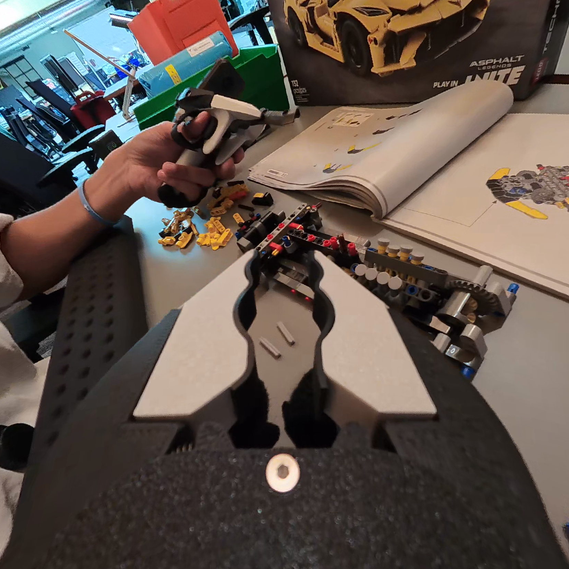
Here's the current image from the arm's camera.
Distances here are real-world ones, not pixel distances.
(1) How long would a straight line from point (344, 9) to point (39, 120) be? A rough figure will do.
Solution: 574 centimeters.
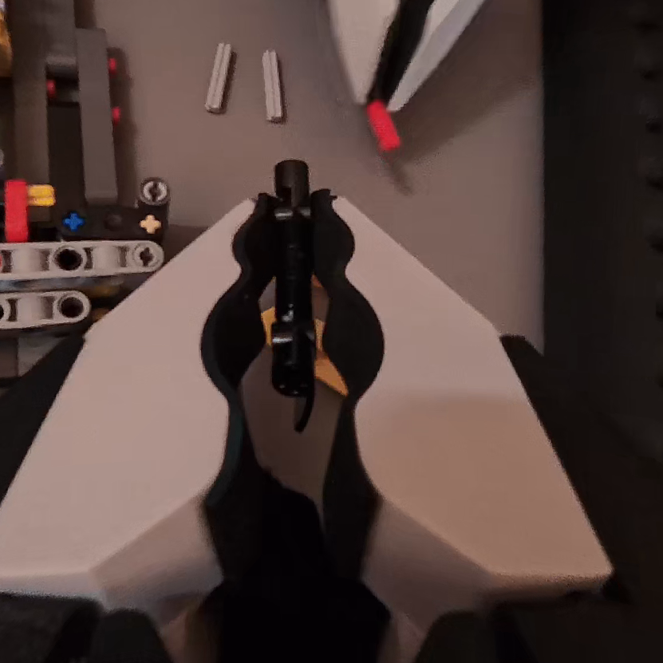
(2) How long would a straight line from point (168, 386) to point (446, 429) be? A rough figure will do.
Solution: 4 centimeters.
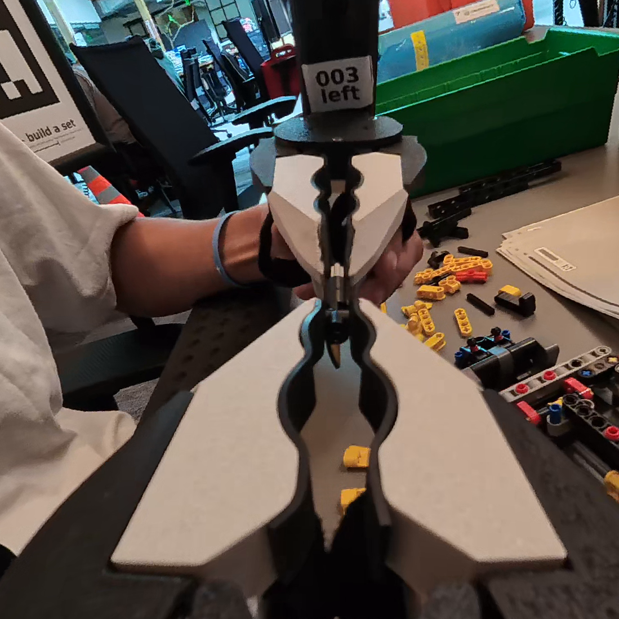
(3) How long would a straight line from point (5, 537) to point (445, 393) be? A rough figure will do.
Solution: 27 centimeters.
